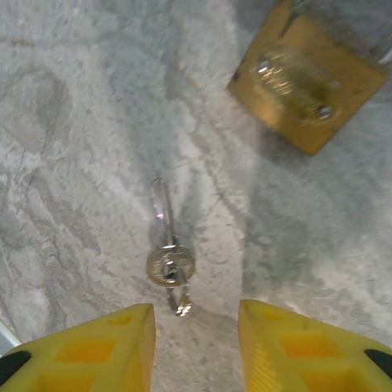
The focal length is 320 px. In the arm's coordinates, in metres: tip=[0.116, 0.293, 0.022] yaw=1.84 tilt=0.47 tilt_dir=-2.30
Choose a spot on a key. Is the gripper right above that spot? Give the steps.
Key: at (168, 261)
Where the gripper would land: (204, 306)
Offset right in the picture ≈ -0.011 m
Offset up in the picture ≈ 0.013 m
Picture right, in the arm's axes = (cos(yaw), sin(yaw)) = (cos(1.84), sin(1.84)) = (-0.266, 0.964)
Picture up, in the arm's axes = (-sin(yaw), cos(yaw)) = (-0.964, -0.266)
Move = offset right × picture right + offset up × picture up = -0.011 × (-0.266, 0.964) + 0.013 × (-0.964, -0.266) = (-0.010, -0.014) m
Target = tip + move = (0.116, 0.293) + (-0.010, -0.014) = (0.106, 0.279) m
Distance to move = √((-0.010)² + (-0.014)²) = 0.017 m
Lined up (within 0.02 m)? 0.017 < 0.02, so yes
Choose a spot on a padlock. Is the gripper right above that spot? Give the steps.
Padlock: at (307, 90)
Where the gripper would land: (204, 306)
Offset right in the picture ≈ 0.030 m
Offset up in the picture ≈ 0.059 m
Picture right, in the arm's axes = (cos(yaw), sin(yaw)) = (cos(1.84), sin(1.84)) = (-0.266, 0.964)
Picture up, in the arm's axes = (-sin(yaw), cos(yaw)) = (-0.964, -0.266)
Move = offset right × picture right + offset up × picture up = 0.030 × (-0.266, 0.964) + 0.059 × (-0.964, -0.266) = (-0.065, 0.013) m
Target = tip + move = (0.116, 0.293) + (-0.065, 0.013) = (0.051, 0.306) m
Distance to move = √((-0.065)² + 0.013²) = 0.066 m
Lined up (within 0.02 m)? 0.066 ≥ 0.02, so no
